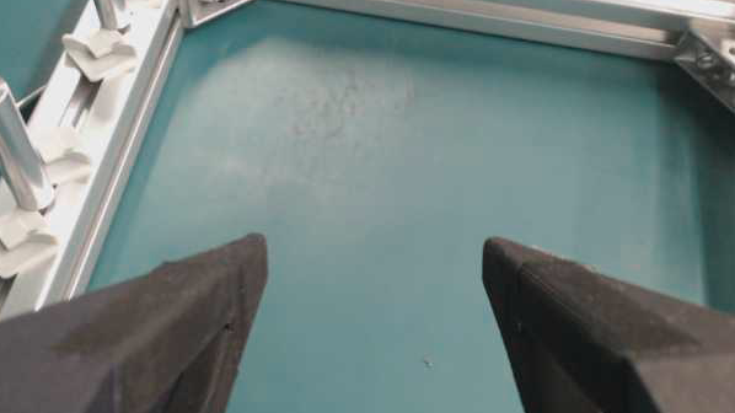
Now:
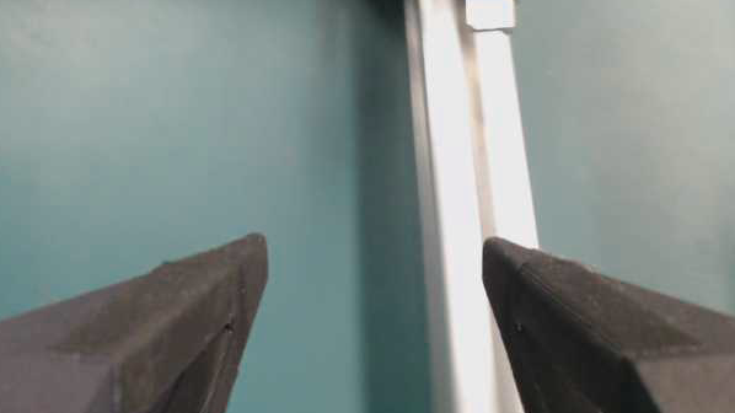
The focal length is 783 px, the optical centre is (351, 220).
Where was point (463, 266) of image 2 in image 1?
out of view
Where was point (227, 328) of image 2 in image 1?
on the gripper
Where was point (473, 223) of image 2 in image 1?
out of view
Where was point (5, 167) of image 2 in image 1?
[376, 235]
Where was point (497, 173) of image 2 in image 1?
out of view
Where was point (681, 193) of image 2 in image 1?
out of view
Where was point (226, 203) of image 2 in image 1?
hidden
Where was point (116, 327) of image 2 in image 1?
on the gripper
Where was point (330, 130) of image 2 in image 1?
[674, 246]
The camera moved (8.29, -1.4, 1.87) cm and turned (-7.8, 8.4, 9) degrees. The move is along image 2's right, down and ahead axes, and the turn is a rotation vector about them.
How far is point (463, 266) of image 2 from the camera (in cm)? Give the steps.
Same point in image 1: out of view, so can't triangulate
Estimated depth ≈ 24.6 cm
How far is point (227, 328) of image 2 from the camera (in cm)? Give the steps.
Same point in image 1: it moves with the camera, so can't triangulate
Estimated depth ≈ 14.2 cm
